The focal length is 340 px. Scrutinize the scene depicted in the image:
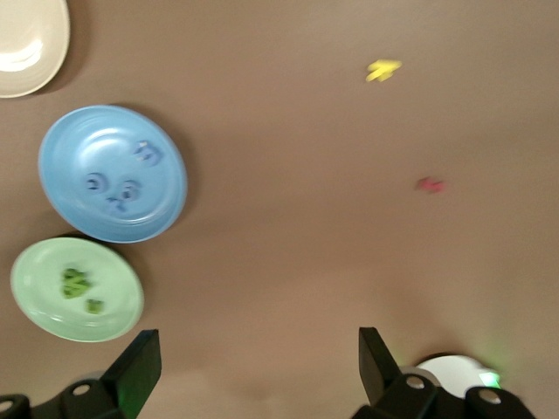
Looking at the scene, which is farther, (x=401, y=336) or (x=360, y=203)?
(x=401, y=336)

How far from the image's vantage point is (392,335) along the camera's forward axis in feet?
2.02

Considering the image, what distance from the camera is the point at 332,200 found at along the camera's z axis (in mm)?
513

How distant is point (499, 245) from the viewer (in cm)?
54.8

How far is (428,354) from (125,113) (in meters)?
0.66

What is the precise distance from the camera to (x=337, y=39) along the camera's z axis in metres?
0.43

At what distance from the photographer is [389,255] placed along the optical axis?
0.55m

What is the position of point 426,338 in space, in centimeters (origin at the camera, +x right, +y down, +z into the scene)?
(26.8, 23.5, 61.9)

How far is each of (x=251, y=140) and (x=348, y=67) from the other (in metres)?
0.16

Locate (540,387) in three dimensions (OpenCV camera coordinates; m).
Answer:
(0.517, 0.352, 0.670)

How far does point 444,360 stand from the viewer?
0.61m

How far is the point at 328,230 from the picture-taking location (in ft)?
1.75

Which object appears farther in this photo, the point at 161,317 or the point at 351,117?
the point at 161,317

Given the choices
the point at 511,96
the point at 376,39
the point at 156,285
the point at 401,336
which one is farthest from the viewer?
the point at 401,336

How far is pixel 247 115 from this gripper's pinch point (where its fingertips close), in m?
0.36

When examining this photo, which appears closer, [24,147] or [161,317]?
[24,147]

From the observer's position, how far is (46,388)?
652mm

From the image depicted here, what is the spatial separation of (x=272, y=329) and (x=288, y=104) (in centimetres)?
38.7

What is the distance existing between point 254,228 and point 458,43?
1.242 ft

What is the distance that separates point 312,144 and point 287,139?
0.117 feet

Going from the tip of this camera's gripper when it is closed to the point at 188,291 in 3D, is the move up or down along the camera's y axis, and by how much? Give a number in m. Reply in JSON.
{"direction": "down", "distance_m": 0.078}

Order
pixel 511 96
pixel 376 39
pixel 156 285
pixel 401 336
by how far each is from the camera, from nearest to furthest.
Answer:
pixel 376 39 < pixel 511 96 < pixel 156 285 < pixel 401 336

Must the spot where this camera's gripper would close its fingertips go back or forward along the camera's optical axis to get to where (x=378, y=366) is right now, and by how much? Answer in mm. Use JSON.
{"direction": "back", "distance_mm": 50}

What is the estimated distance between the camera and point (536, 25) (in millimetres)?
429

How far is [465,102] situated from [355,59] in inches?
6.54

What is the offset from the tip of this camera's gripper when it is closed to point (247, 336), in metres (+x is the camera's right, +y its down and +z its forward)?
(-0.050, 0.168, 0.446)

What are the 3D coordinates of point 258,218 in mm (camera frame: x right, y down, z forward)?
(-36, 12, 523)
